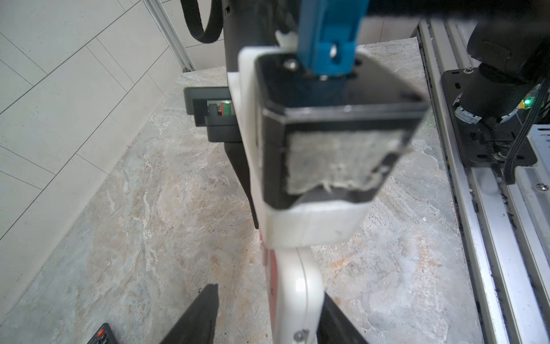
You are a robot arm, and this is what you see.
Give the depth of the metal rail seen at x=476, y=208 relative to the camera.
24.6 cm

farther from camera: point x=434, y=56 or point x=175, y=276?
point x=434, y=56

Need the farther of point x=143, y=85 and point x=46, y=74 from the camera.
point x=143, y=85

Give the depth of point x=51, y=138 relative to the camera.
42.7 cm

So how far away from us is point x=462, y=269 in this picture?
22.1 cm

